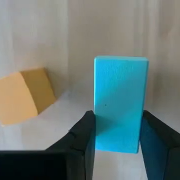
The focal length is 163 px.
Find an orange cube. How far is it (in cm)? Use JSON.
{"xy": [19, 95], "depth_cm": 10.2}
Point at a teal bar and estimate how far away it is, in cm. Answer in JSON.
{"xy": [120, 102], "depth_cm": 9.2}
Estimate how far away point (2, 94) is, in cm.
10.3
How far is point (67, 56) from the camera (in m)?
0.124
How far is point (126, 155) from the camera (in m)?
0.136
